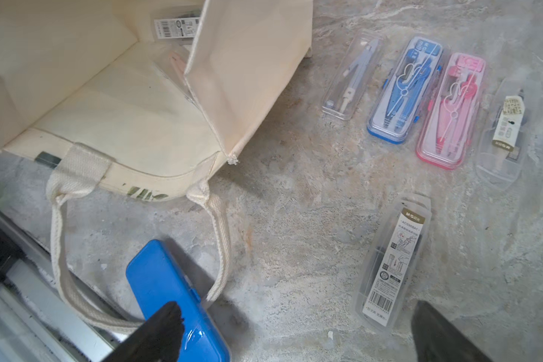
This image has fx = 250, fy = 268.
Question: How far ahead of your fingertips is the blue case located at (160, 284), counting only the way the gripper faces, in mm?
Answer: 123 millimetres

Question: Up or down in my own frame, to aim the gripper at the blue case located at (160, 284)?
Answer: down

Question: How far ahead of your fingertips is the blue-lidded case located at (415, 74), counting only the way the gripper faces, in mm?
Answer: 281 millimetres

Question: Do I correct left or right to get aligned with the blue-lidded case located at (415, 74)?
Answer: right

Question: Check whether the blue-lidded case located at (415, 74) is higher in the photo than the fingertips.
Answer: yes

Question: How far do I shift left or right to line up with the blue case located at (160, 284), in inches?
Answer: left: 5.7 inches

